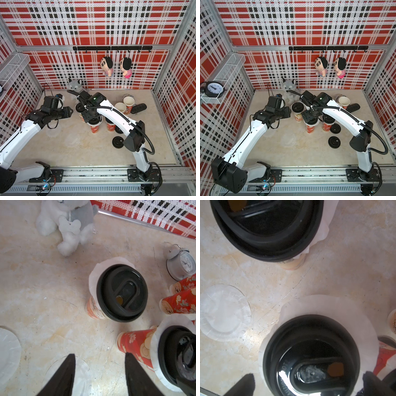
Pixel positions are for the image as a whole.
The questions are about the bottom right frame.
forward distance from fingertips along the gripper's pointing direction to the glossy black lid @ (311,363): 1.3 cm
sideways move to the glossy black lid @ (311,363): 0.3 cm right
